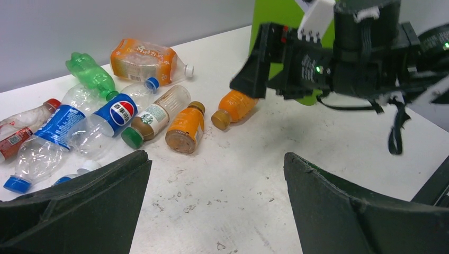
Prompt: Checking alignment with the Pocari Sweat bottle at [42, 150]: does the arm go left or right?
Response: left

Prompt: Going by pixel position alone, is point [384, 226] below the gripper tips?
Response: yes

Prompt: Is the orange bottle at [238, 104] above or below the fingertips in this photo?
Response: above

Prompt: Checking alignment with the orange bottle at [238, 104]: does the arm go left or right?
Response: right

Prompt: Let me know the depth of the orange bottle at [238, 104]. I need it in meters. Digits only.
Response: 0.496

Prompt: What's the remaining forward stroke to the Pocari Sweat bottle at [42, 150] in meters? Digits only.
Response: 0.143

